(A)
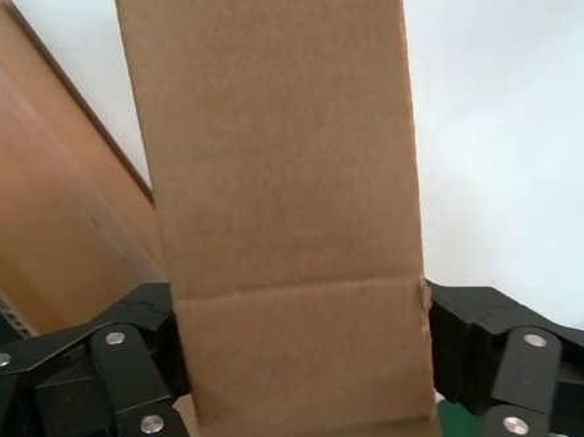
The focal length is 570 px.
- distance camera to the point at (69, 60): 37.5 centimetres
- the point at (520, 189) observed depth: 42.8 centimetres
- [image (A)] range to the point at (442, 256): 44.2 centimetres
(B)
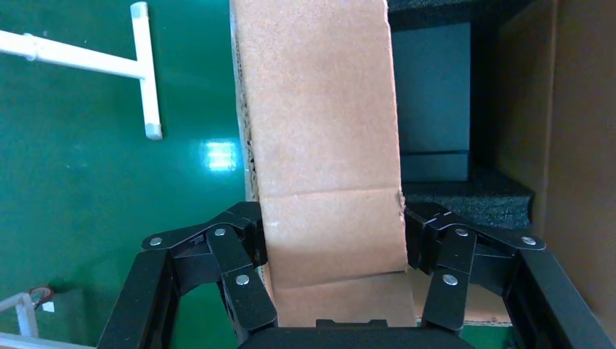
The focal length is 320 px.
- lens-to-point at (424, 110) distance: 43.0 centimetres
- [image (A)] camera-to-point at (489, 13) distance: 38.6 centimetres
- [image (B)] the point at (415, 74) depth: 42.1 centimetres
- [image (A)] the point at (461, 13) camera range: 38.5 centimetres
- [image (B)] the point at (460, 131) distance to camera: 42.6 centimetres
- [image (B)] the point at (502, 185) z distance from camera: 41.0 centimetres
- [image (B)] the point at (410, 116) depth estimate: 43.7 centimetres
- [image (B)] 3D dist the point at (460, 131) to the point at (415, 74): 9.8 centimetres
